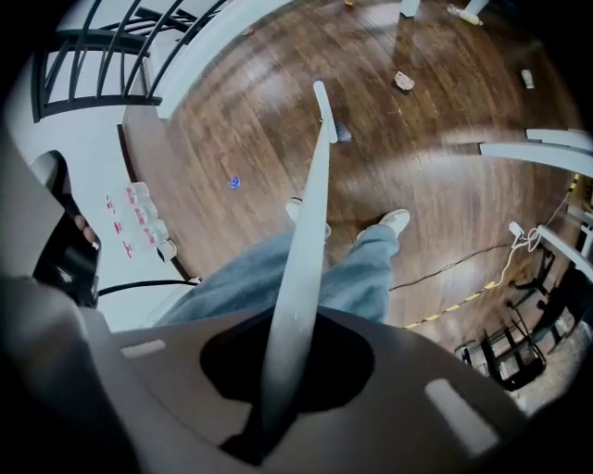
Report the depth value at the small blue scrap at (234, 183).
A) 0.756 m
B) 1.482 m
A
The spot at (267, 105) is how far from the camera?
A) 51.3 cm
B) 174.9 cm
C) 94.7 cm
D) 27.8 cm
A
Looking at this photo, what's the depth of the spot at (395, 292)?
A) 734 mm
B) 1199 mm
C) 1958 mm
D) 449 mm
A
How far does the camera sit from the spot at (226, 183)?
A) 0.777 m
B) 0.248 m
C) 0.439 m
A
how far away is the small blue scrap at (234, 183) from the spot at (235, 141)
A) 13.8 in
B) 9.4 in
B
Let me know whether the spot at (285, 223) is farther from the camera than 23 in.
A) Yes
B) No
A
